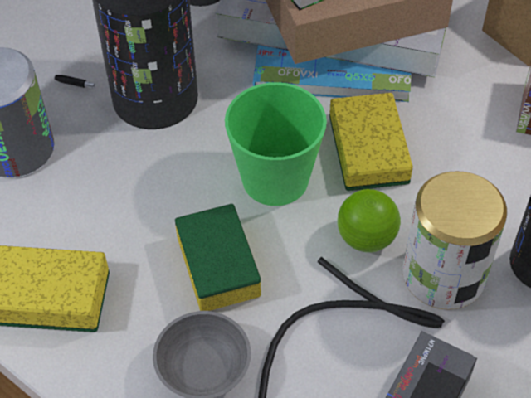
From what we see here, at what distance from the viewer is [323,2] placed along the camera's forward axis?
95.8 centimetres

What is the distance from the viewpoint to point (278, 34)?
1.029 m

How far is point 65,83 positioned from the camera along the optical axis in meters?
1.034

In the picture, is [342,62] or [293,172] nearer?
[293,172]

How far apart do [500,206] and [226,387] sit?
26.7 cm

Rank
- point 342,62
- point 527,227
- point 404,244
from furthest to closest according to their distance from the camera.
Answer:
point 342,62 > point 404,244 > point 527,227

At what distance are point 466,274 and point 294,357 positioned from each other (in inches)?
6.34

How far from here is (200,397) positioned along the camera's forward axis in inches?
31.65

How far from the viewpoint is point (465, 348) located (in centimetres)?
85.5

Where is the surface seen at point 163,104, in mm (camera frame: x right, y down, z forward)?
(-99, -92, 975)

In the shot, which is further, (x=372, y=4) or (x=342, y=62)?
(x=342, y=62)

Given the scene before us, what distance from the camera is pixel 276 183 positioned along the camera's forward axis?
35.63 inches

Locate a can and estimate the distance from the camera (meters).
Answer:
(453, 239), 0.791 meters

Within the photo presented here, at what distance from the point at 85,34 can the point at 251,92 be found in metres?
0.258

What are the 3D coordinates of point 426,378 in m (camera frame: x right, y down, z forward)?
(0.128, 0.143, 0.798)

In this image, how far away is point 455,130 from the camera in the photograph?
99.8 cm

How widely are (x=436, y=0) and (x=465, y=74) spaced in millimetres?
102

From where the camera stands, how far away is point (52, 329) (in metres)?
0.868
